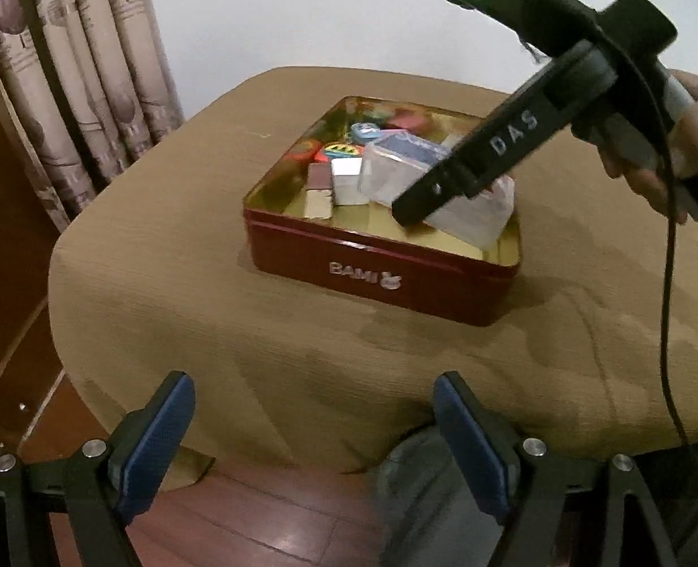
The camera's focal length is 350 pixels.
(1) What's the 3D distance the reddish wood floor at (260, 520) to the table at (294, 350) (mm)? Number only.
Solution: 586
(2) Which object has the greater depth, the surface at (178, 516) or the table at (294, 350)?
Solution: surface at (178, 516)
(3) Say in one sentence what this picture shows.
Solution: A hand-held gripper marked DAS reaches into an open red tin of small items on a cloth-covered table.
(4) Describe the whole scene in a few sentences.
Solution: An open dark red tin with a gold-coloured inside sits on a table covered with a brown cloth, holding a clear plastic box, small blocks and some colourful round items. A person's hand at the right holds a black device marked DAS over the tin, and the two jaws of another gripper show at the bottom of the view. A patterned curtain hangs at the left by a pale wall, and a reddish wood floor shows below the table.
